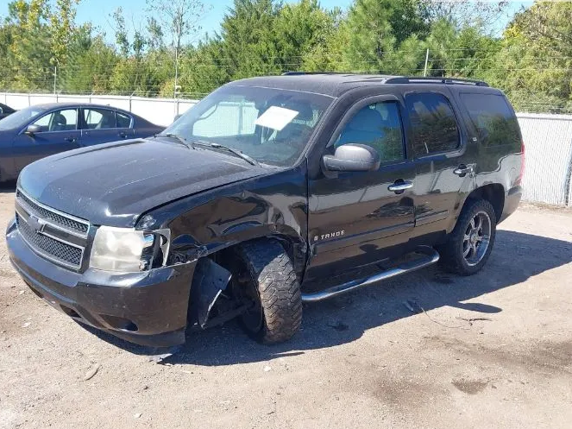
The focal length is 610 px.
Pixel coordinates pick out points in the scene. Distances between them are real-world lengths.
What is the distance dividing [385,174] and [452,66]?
486 inches

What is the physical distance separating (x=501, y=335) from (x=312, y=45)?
726 inches

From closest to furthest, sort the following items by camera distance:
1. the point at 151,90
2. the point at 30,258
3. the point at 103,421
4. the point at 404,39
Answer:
1. the point at 103,421
2. the point at 30,258
3. the point at 404,39
4. the point at 151,90

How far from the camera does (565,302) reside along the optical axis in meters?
5.97

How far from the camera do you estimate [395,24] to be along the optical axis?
18.7 m

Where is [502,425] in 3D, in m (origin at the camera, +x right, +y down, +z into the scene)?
(1.30, 1.27, 3.66)

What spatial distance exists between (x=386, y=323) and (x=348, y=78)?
220 centimetres

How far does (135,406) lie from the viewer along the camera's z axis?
3596 millimetres

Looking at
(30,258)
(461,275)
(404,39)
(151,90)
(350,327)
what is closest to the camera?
(30,258)

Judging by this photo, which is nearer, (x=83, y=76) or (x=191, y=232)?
(x=191, y=232)

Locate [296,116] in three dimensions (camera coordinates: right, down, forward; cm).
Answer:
(8, -77, 481)

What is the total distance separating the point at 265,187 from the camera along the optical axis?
4196 millimetres

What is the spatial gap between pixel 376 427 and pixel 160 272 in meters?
1.58

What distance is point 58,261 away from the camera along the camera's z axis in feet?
12.8

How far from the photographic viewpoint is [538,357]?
466 centimetres

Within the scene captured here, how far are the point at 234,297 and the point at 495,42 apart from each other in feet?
56.7

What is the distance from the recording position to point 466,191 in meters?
5.99

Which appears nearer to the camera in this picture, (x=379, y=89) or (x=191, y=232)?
(x=191, y=232)

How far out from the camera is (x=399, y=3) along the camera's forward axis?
726 inches

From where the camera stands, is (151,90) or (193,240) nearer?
(193,240)

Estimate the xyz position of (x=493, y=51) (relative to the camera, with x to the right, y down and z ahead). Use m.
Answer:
(5.68, -4.47, 16.97)

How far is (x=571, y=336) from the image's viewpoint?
16.8 feet

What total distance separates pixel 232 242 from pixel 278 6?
26.4 metres
